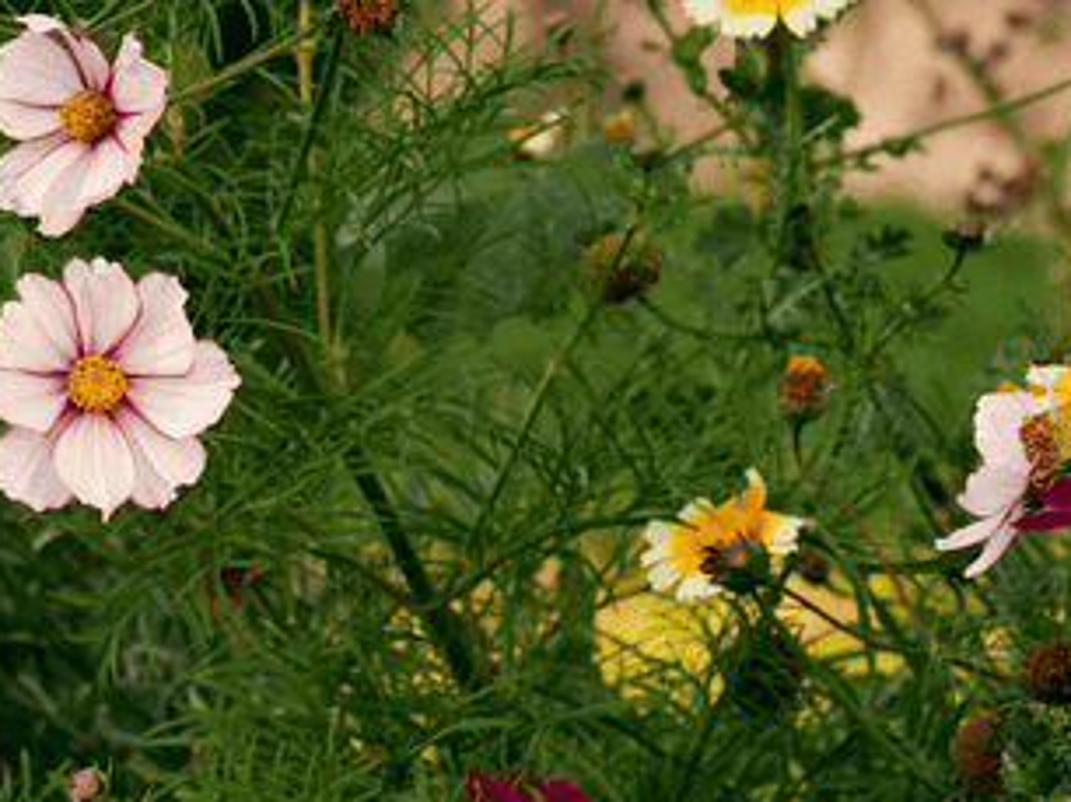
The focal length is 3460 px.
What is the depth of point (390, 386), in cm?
113.7
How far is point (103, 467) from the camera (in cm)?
94.3
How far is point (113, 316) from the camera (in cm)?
94.2
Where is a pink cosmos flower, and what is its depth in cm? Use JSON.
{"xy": [99, 390], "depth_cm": 94.2}
